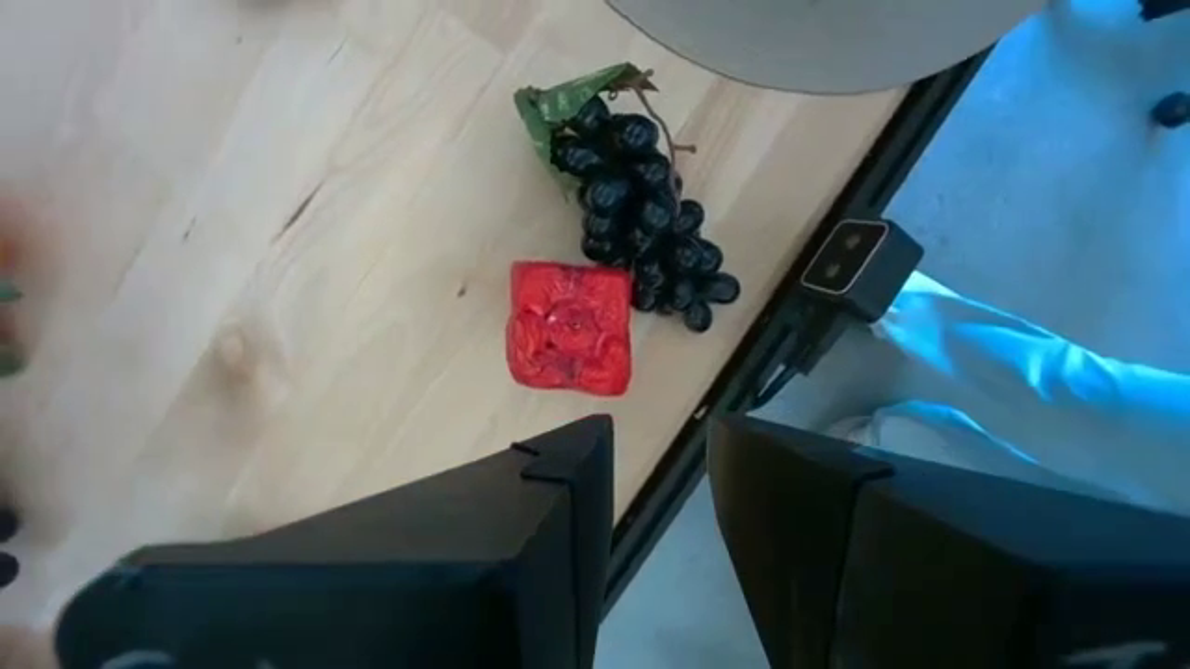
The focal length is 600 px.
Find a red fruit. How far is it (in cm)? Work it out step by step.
Location: (568, 337)
Edge pixels: (565, 388), (576, 267)
Apparent size = √((576 - 565)² + (388 - 267)²) = 121 px
Actual size ≈ 5.2 cm
Depth = focal length · actual size / apparent size = 600 · 5.2 / 121 = 25.8 cm
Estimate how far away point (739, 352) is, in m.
0.353
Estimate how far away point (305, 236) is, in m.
0.290
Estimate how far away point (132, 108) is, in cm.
26.6
